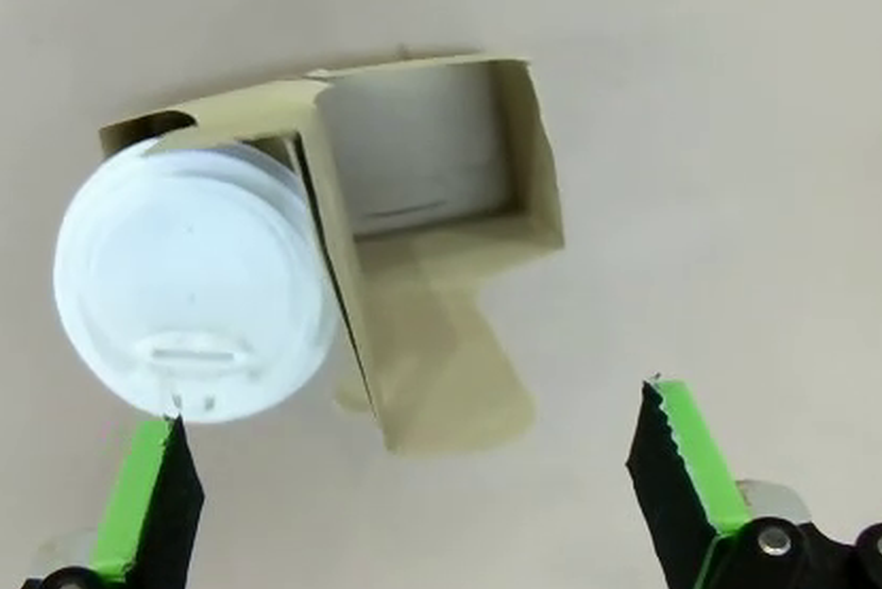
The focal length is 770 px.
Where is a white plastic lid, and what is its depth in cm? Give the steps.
Pixel: (192, 296)
Edge pixels: (158, 154), (222, 419)
Span in the image = √((222 - 158)² + (419 - 154)²) = 273 px
Physical span ≈ 8.3 cm
Distance = focal length × physical span / span in the image = 770 × 8.3 / 273 = 23.4 cm
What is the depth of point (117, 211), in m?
0.216
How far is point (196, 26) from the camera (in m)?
0.382
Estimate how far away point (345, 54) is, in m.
0.388
